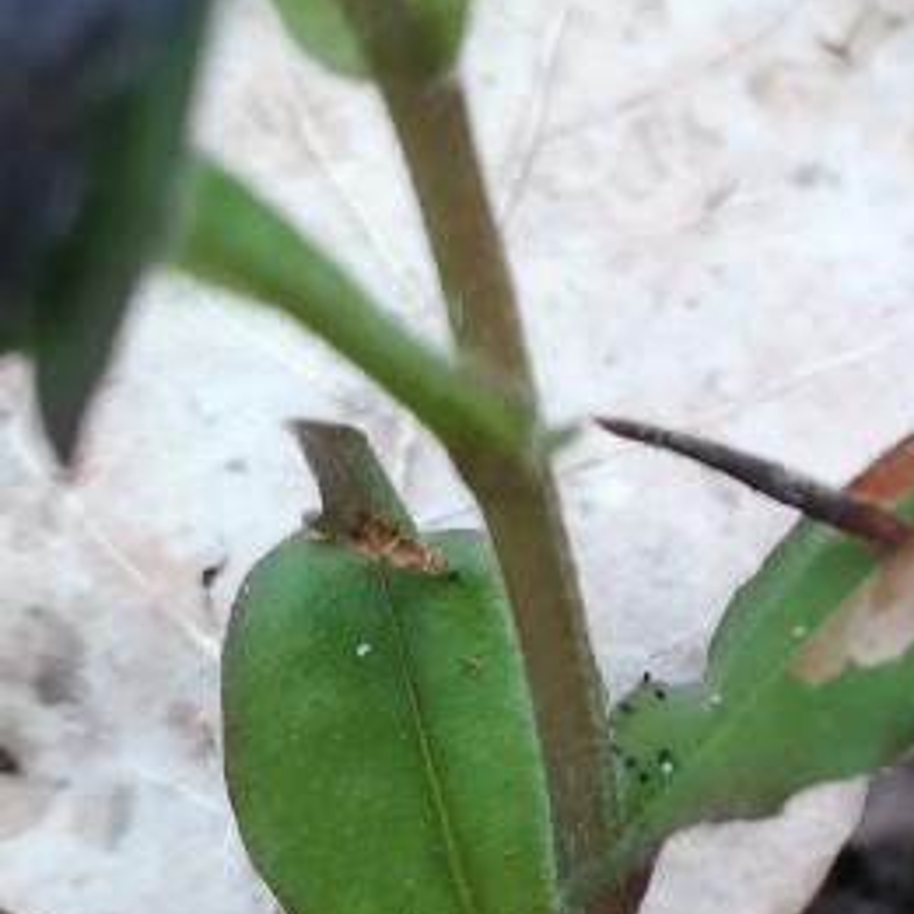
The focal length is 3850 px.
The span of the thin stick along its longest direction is 2.0cm.
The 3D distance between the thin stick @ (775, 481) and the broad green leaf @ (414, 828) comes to 4.1cm.
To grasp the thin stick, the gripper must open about 0.2cm.
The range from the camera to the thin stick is 22.9cm.
